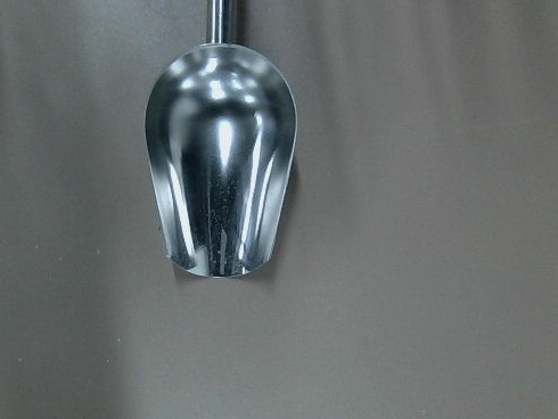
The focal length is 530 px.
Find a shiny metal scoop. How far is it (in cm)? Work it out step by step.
Location: (220, 114)
Edges: (147, 138), (294, 138)
Apparent size = 294 − 147 = 147 px
Physical size ≈ 9.3 cm
Distance from the camera = focal length × physical size ÷ apparent size = 530 × 9.3 ÷ 147 = 33.5 cm
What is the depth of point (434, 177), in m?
0.368
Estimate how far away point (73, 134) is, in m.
0.369
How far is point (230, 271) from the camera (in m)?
0.351
